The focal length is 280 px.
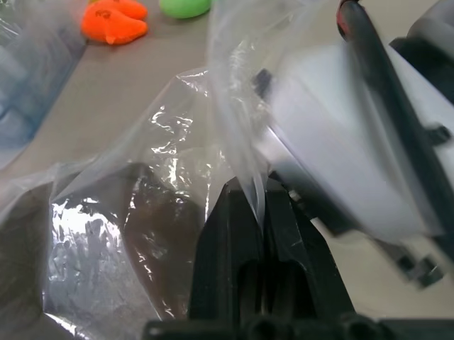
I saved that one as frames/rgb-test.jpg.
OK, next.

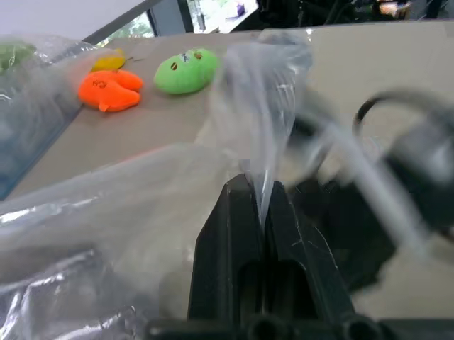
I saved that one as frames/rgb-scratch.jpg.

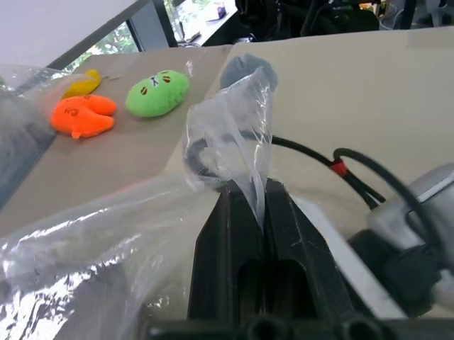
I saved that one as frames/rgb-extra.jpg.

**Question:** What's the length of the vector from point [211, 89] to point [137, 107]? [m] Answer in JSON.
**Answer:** {"value_m": 0.114}

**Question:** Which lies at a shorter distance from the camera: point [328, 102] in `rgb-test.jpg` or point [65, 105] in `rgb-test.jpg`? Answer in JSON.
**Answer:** {"value": "point [328, 102] in `rgb-test.jpg`"}

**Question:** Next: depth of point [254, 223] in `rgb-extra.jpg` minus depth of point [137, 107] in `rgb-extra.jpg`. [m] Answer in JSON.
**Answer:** {"value_m": -0.327}

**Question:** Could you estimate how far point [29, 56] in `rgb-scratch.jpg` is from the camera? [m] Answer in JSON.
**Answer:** {"value_m": 0.368}

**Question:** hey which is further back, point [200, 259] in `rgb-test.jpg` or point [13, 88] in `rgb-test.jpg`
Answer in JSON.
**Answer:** {"value": "point [13, 88] in `rgb-test.jpg`"}

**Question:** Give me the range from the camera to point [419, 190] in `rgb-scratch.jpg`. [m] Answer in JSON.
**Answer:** {"value_m": 0.121}

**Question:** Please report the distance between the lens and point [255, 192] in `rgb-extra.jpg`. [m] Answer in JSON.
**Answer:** {"value_m": 0.081}

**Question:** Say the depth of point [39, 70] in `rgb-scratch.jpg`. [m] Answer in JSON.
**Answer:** {"value_m": 0.373}

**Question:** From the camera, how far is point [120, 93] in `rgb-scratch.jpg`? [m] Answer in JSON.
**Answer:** {"value_m": 0.411}

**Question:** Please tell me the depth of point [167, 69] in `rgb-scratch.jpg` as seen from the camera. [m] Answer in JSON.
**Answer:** {"value_m": 0.392}

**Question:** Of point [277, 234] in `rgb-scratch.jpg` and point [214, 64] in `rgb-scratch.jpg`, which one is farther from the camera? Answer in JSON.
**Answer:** {"value": "point [214, 64] in `rgb-scratch.jpg`"}

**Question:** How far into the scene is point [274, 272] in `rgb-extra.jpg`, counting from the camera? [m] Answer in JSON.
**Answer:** {"value_m": 0.064}

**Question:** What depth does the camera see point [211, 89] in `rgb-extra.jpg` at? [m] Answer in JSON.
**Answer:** {"value_m": 0.427}

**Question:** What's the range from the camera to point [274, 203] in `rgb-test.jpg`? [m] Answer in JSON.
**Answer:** {"value_m": 0.070}

